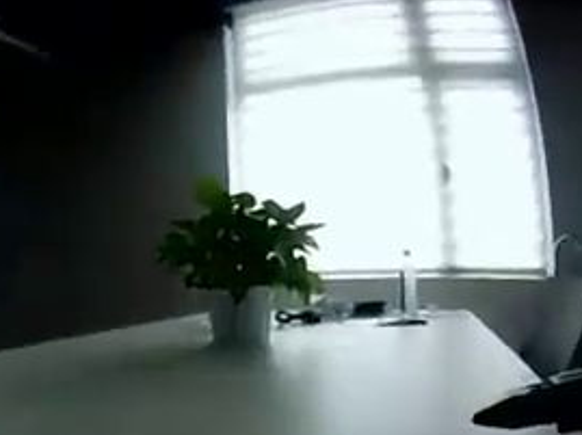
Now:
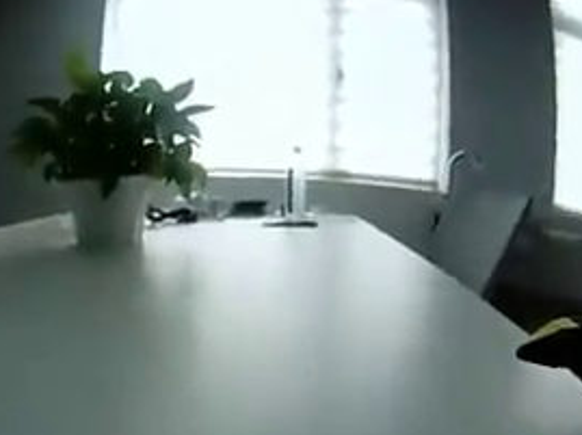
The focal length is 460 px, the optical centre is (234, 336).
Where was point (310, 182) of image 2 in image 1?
[424, 281]
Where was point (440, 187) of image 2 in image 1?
[548, 274]
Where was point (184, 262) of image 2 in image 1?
[310, 360]
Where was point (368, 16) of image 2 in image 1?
[464, 110]
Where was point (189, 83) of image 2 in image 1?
[301, 204]
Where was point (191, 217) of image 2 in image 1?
[315, 319]
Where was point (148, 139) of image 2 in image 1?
[271, 253]
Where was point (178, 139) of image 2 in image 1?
[297, 253]
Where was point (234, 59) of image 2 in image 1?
[349, 165]
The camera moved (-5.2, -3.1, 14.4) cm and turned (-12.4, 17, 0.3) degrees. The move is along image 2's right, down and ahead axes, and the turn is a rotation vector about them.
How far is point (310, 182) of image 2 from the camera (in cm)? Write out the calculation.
Same point in image 1: (424, 281)
Lens distortion: too large to triangulate
Depth by eye ≈ 210.5 cm
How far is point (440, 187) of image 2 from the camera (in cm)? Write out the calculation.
Same point in image 1: (548, 274)
Lens distortion: too large to triangulate
Depth by eye ≈ 202.0 cm
